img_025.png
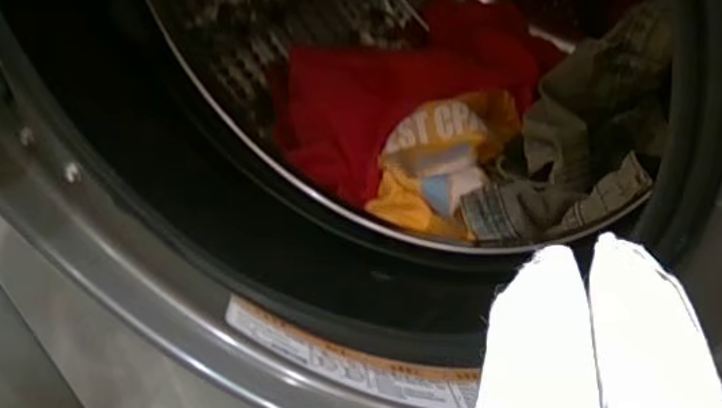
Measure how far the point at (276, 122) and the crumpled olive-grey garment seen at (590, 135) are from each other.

237 mm.

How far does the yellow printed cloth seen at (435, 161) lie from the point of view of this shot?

649 mm.

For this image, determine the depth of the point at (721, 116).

344 mm.

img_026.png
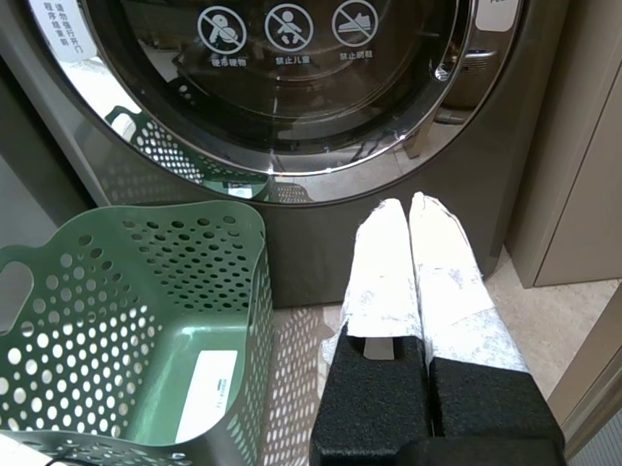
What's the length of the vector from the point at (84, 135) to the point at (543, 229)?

685 mm.

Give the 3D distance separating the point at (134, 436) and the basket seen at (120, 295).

225 mm.

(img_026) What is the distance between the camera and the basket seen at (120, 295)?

777 mm.

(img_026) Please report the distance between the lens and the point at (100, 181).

686 mm.

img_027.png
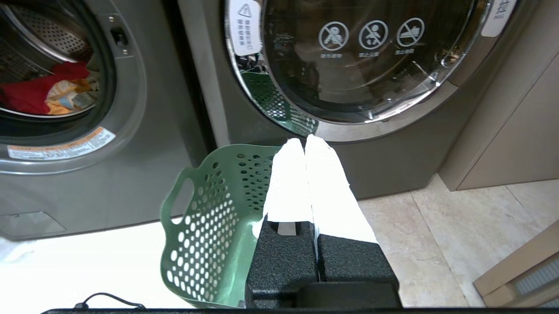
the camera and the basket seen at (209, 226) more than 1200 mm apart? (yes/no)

No.

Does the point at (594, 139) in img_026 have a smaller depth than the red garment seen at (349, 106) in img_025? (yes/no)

Yes.

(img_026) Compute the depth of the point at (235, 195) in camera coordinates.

670 mm.

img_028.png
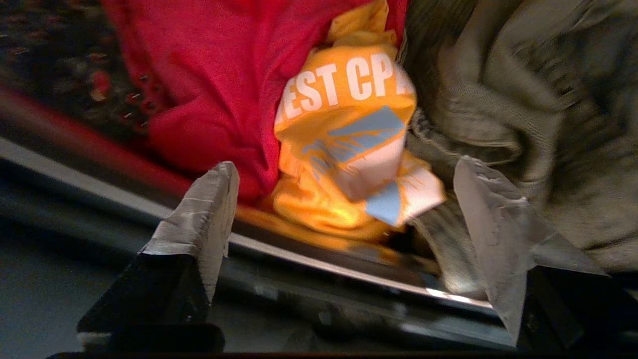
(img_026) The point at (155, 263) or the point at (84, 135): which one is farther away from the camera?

The point at (155, 263).

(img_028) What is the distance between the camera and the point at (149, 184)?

163 mm.

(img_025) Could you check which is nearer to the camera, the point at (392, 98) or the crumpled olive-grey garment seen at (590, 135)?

The crumpled olive-grey garment seen at (590, 135).

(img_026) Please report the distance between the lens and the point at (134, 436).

776 mm.

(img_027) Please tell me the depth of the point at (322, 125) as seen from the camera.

621 mm.

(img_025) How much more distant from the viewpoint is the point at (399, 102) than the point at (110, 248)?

95 mm.

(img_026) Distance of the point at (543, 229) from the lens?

734 mm.

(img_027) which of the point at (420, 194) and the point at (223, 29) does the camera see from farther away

The point at (420, 194).

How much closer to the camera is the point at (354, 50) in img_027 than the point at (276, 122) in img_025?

181 mm.

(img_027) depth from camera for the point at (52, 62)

911 mm.

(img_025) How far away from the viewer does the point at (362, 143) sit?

694 mm.

